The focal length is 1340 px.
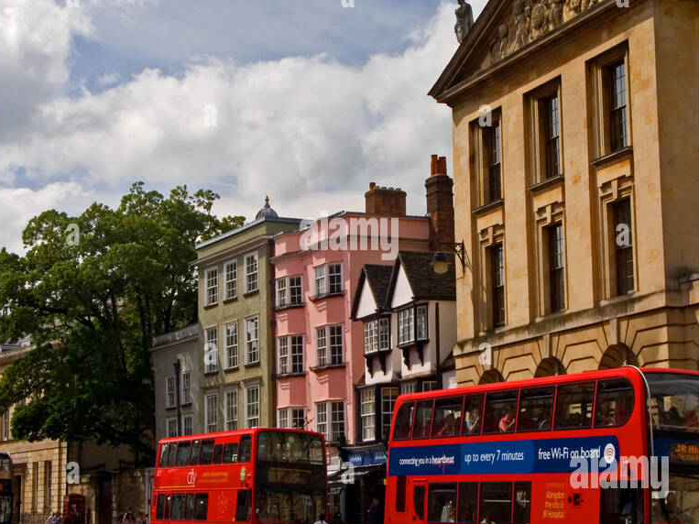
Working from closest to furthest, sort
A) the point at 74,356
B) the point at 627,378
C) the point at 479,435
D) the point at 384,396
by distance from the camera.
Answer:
1. the point at 627,378
2. the point at 479,435
3. the point at 384,396
4. the point at 74,356

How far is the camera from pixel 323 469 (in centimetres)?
3911

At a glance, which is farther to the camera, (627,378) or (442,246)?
(442,246)

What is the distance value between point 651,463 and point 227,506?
65.4 ft

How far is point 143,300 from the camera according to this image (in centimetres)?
6729

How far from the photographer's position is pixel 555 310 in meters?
38.8

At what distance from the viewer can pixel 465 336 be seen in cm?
4260

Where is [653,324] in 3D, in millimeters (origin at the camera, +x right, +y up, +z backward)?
(7616, -1572, -33455)

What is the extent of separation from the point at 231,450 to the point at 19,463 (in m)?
40.2

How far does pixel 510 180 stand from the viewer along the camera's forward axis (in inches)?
1602

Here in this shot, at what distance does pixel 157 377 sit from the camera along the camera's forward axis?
6543cm

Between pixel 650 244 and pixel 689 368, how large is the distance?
3313 mm

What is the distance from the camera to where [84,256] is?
205 ft

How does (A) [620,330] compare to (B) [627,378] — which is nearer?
(B) [627,378]

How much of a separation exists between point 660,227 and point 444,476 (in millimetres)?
8968

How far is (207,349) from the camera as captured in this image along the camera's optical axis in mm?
61078

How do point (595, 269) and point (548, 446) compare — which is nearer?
point (548, 446)

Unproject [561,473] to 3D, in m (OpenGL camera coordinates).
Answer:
(3.94, -3.93, -24.81)

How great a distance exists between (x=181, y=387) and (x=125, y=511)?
6.61 metres

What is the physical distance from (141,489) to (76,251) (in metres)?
11.5

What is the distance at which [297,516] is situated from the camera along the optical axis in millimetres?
38755

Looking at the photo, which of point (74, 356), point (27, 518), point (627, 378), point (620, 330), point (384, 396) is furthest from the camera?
point (27, 518)

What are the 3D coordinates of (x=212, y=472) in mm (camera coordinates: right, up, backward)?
(-4226, -6510, -41296)
